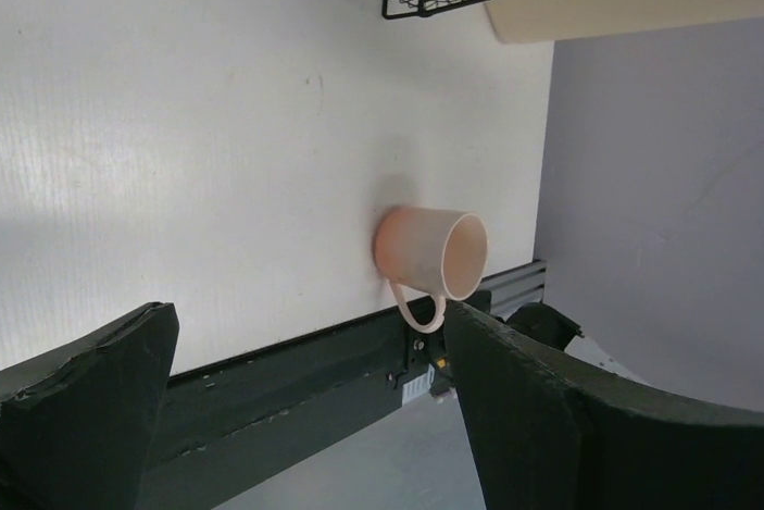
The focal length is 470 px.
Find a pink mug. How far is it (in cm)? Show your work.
Pixel: (427, 249)
Edge pixels: (375, 265), (482, 276)
Span in pixels = √((482 − 375)² + (276 − 265)²) = 108 px
Physical span ≈ 11.2 cm
Distance from the camera = focal length × physical span / span in pixels = 470 × 11.2 / 108 = 48.7 cm
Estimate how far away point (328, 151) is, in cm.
44.2
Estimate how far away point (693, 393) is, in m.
0.701
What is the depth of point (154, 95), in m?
0.324
